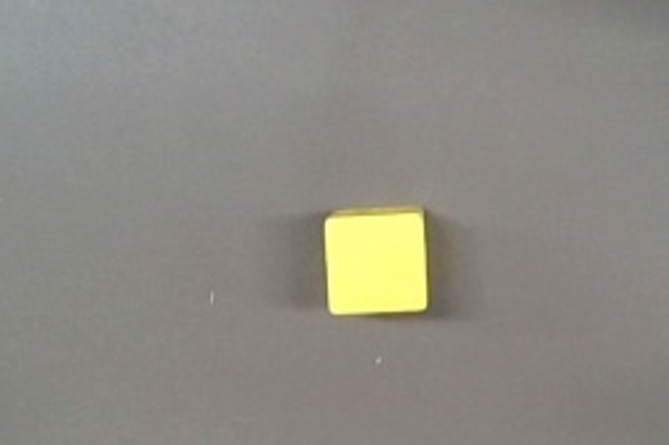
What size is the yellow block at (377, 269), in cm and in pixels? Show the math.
Actual span ≈ 5.2 cm
Endpoints: (377, 209), (377, 313)
Span in the image = 313 - 209 = 104 px
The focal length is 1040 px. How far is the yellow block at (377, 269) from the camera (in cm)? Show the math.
Distance from the camera = focal length * actual span / span in the image = 1040 * 5.2 / 104 = 52.0 cm
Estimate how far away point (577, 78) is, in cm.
54.8
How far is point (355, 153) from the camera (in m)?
0.558
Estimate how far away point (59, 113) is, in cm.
56.3
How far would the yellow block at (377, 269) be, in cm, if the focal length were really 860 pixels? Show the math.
Distance from the camera = focal length * actual span / span in the image = 860 * 5.2 / 104 = 43.0 cm
